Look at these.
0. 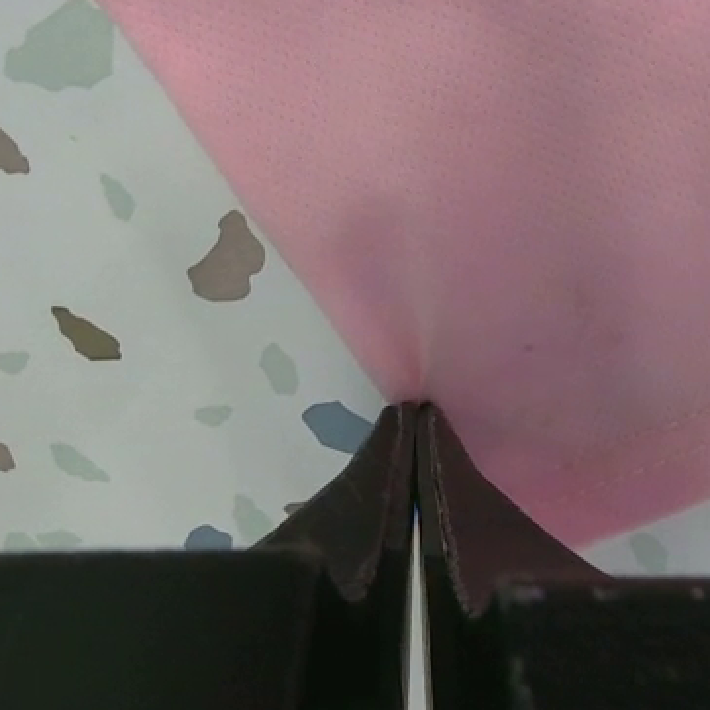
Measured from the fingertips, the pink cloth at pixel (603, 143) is 6 centimetres away.
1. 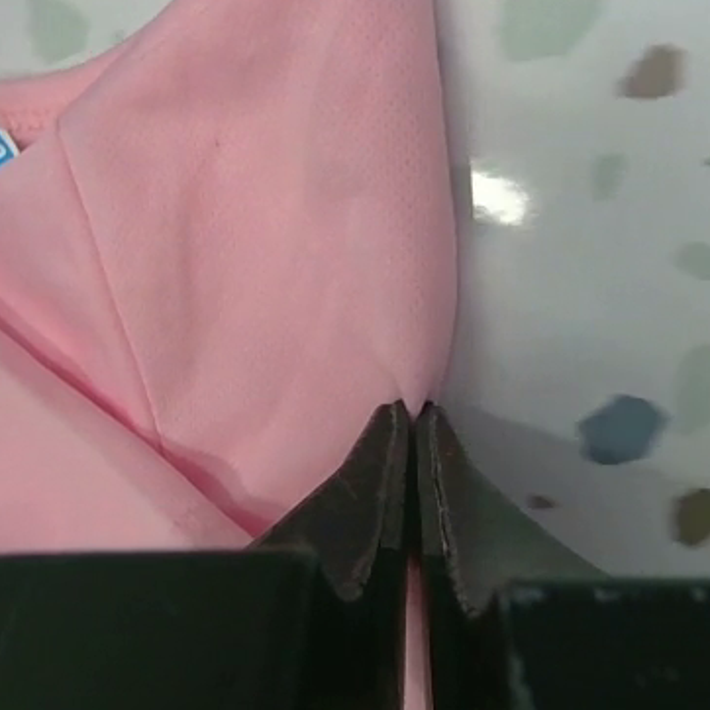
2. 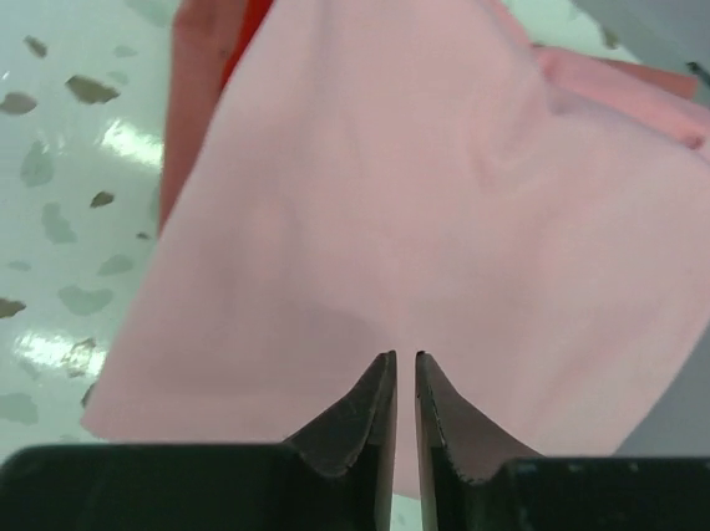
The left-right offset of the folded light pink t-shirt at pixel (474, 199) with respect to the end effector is 3 centimetres to the right.
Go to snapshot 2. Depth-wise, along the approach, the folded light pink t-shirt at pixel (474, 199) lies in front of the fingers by 9 centimetres.
